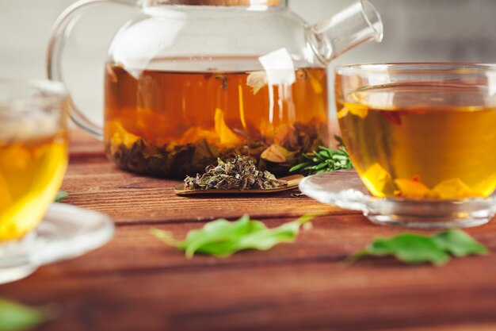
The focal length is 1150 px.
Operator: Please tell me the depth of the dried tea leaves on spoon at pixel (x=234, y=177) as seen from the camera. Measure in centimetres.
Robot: Approximately 63.9 cm.
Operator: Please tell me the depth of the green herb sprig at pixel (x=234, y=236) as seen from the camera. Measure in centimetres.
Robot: Approximately 52.4 cm.
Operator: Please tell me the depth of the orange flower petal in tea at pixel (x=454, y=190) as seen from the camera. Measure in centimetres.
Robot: Approximately 57.2 cm.
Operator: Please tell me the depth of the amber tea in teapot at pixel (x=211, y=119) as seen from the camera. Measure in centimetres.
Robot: Approximately 66.7 cm.
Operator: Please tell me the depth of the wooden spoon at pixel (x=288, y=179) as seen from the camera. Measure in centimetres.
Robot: Approximately 66.9 cm.
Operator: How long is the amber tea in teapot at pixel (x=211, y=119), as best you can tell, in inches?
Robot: Approximately 5.1 in.
